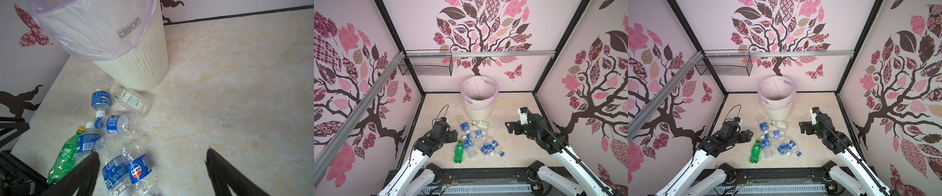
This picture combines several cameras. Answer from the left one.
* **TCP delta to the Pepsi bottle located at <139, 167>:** 3.0 cm left / 18.2 cm down / 9.9 cm forward
